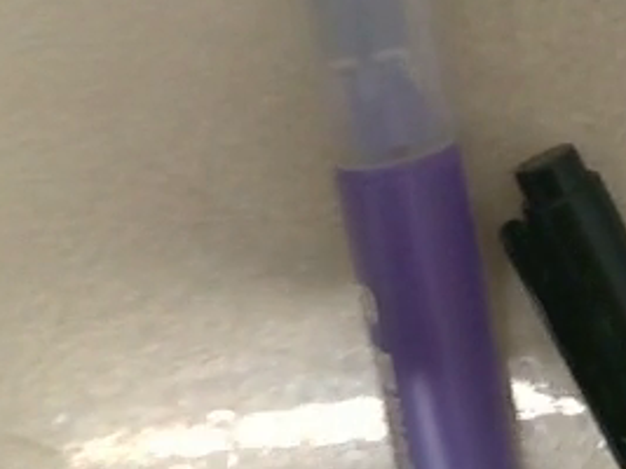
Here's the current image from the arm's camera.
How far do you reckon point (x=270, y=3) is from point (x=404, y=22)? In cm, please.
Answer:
1.7 cm
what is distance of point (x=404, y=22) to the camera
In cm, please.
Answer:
10.8 cm
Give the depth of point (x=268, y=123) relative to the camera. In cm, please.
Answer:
11.7 cm
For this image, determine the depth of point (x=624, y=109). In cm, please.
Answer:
10.7 cm
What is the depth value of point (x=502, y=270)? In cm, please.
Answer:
11.6 cm
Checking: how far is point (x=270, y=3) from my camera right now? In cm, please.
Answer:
11.2 cm
